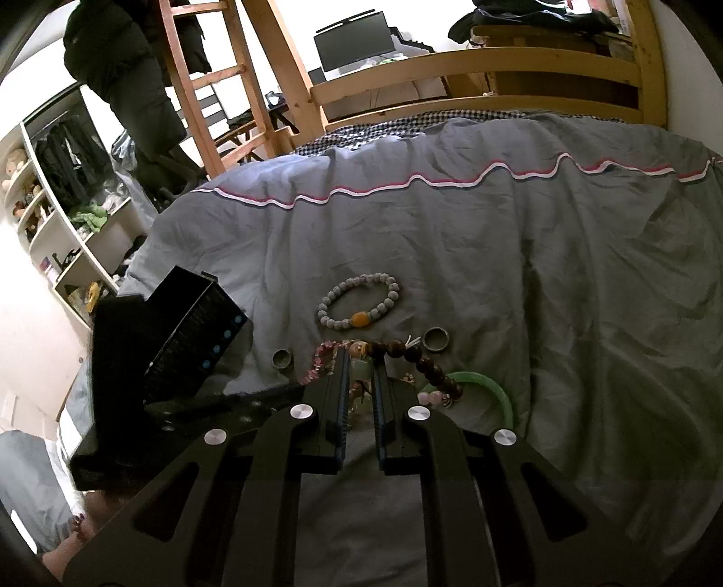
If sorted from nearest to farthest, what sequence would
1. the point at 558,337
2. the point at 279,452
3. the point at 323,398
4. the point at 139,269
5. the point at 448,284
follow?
the point at 279,452
the point at 323,398
the point at 558,337
the point at 448,284
the point at 139,269

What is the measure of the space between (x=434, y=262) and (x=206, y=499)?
236 millimetres

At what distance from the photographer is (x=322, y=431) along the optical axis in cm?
7.2

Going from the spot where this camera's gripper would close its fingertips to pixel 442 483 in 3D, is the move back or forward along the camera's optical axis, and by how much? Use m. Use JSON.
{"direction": "back", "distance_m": 0.081}

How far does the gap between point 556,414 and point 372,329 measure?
15.7 centimetres

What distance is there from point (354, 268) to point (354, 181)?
0.19 meters

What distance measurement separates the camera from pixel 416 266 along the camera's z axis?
0.817ft

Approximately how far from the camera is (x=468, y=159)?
346mm

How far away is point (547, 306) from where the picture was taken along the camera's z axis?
0.17 metres

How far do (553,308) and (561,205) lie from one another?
13.7 centimetres

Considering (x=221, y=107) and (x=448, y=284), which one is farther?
(x=221, y=107)

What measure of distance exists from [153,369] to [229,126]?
2.05 m

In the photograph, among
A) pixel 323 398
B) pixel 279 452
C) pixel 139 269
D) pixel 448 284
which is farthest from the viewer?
pixel 139 269

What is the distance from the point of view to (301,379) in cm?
22.7

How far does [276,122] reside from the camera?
1593 mm

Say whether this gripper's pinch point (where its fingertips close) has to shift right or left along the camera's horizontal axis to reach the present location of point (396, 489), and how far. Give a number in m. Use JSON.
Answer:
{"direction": "right", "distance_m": 0.021}

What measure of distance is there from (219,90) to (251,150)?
216.5cm

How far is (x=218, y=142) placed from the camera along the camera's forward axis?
169.8 centimetres

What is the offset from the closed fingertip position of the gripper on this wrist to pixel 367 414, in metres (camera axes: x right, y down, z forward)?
(0.003, 0.054, 0.063)

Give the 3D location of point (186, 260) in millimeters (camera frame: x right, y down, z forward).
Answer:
(-268, -48, 367)

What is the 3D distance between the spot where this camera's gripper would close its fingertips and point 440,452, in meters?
0.07

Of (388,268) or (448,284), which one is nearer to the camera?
(448,284)

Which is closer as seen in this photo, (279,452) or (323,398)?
(279,452)

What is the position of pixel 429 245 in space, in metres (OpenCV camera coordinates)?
(0.063, -0.043, 0.254)

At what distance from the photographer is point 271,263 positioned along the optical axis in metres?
0.34

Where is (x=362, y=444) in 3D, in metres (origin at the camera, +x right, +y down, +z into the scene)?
(0.001, 0.107, 0.175)

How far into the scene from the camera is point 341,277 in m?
0.27
